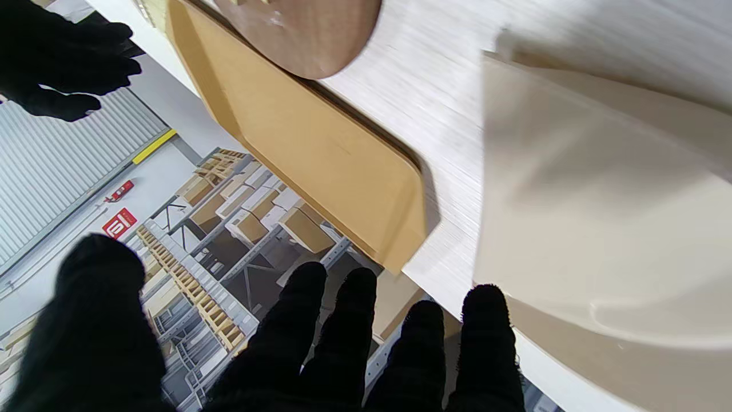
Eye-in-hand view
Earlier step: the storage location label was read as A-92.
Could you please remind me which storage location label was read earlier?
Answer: Location A-92
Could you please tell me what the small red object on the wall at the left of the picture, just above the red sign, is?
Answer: It is a fire extinguisher.
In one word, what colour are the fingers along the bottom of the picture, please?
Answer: Black
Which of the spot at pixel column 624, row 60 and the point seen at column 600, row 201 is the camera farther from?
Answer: point seen at column 600, row 201
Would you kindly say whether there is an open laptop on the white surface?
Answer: No, there is no open laptop in view on the white surface.
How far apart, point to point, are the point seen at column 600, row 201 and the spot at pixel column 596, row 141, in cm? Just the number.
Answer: 4.0
